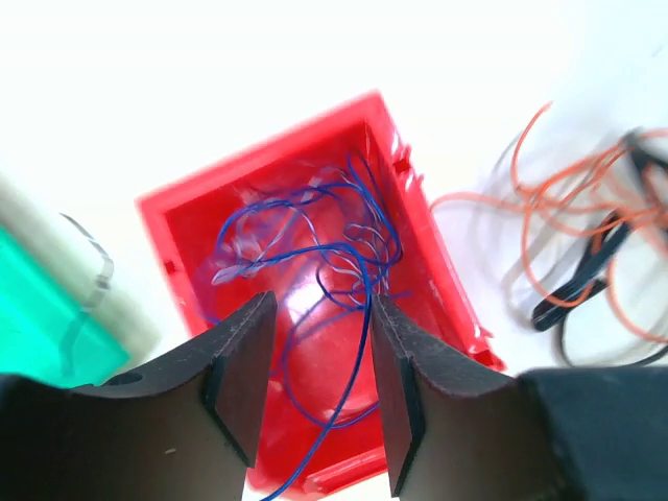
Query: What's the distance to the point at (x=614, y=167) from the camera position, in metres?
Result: Roughly 0.239 metres
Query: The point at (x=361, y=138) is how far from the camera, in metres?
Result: Roughly 0.187 metres
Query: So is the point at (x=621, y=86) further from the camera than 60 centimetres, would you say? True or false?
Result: False
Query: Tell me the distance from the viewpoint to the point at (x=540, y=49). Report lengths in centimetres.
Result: Roughly 24.2 centimetres
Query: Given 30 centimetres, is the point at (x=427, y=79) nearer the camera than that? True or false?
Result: True
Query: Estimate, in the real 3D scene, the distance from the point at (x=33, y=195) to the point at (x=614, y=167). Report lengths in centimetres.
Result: Roughly 36.8 centimetres
